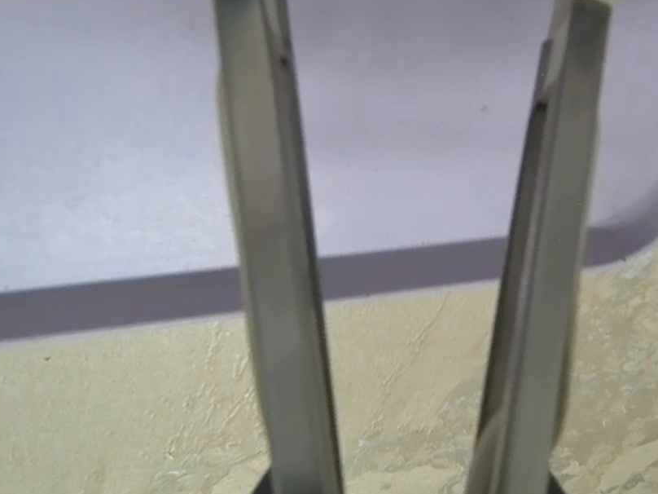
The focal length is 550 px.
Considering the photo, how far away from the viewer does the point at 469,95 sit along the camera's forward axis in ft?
0.515

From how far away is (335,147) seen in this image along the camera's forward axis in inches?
6.44

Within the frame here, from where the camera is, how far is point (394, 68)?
6.00 inches

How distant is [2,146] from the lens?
0.160 m

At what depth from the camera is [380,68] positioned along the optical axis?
15.2cm

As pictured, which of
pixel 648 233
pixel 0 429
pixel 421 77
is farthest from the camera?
pixel 0 429

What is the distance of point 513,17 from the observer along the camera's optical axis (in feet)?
0.478

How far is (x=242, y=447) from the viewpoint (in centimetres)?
22.4

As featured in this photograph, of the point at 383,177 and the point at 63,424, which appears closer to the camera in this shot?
the point at 383,177

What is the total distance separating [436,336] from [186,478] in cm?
10.9

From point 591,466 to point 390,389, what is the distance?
113 mm

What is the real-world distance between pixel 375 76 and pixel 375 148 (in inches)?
0.82

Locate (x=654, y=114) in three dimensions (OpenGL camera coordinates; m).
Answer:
(0.105, 0.040, -0.162)

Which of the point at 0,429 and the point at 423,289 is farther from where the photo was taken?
the point at 0,429

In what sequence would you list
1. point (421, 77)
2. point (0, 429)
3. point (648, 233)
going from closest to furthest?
1. point (421, 77)
2. point (648, 233)
3. point (0, 429)

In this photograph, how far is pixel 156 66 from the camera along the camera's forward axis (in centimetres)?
15.0

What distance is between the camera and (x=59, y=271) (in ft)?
0.591

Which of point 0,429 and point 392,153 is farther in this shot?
point 0,429

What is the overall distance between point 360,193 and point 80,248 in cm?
8.4

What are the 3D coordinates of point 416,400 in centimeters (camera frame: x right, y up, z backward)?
(3.6, -5.5, -22.0)

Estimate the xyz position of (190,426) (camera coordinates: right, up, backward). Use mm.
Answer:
(-48, -60, -217)

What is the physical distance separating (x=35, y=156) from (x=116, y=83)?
0.099 feet

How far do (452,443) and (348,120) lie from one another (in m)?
0.142
